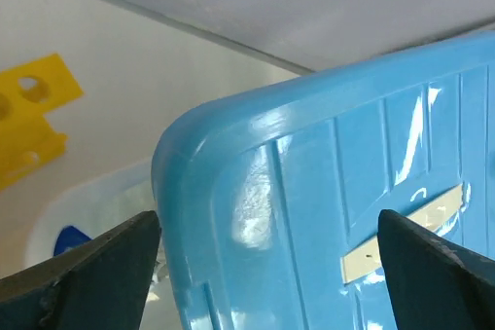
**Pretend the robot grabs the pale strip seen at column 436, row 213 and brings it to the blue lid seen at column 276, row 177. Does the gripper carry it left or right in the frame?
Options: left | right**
left

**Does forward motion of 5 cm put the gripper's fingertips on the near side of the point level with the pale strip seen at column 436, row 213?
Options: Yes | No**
Yes

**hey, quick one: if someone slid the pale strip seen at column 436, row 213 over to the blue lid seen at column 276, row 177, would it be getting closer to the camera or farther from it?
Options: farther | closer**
closer

